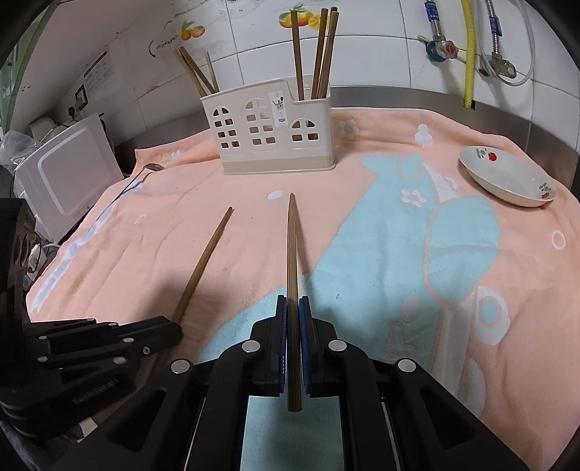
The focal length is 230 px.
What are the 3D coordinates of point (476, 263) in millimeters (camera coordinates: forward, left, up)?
(148, -163, -22)

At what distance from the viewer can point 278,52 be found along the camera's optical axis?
332 millimetres

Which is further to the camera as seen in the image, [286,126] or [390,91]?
[390,91]

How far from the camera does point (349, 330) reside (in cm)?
13.5

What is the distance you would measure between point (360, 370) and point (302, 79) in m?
0.291

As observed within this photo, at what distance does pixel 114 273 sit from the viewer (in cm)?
22.0

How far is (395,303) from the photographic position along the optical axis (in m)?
0.142

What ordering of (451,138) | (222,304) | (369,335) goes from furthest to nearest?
(451,138), (222,304), (369,335)

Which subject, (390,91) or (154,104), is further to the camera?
(154,104)

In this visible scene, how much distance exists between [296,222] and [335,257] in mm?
64

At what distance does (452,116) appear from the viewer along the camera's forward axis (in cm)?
29.9

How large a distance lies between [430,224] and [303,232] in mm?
133

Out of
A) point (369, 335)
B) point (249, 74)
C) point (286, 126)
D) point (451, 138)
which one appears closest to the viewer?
point (369, 335)

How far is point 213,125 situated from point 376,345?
0.360 metres

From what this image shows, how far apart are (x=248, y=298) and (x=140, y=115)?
0.630 metres

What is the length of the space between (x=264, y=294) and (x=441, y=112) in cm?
43.0

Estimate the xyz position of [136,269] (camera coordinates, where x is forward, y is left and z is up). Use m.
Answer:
(0.219, 0.180, -0.037)

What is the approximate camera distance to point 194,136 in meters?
0.459

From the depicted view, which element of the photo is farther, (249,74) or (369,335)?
(249,74)

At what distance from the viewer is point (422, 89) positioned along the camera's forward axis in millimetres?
307

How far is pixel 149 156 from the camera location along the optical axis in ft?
1.672

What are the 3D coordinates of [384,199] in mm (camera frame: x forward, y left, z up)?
(245, -109, 43)

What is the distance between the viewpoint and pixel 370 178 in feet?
0.950
